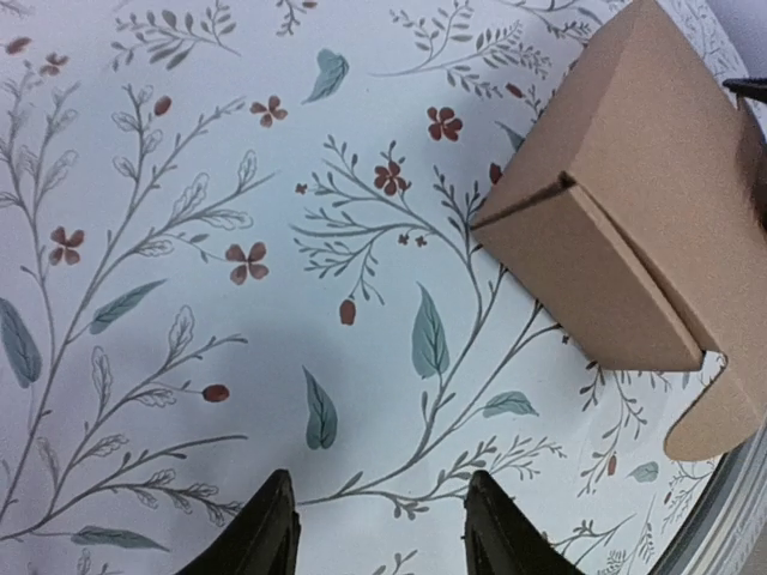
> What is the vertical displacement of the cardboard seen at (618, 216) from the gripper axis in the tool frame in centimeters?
up: 6.1cm
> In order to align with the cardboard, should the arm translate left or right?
right
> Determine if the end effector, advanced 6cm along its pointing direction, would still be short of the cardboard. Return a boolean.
false
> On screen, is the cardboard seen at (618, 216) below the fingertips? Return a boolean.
false
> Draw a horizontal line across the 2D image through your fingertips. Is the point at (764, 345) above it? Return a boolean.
true
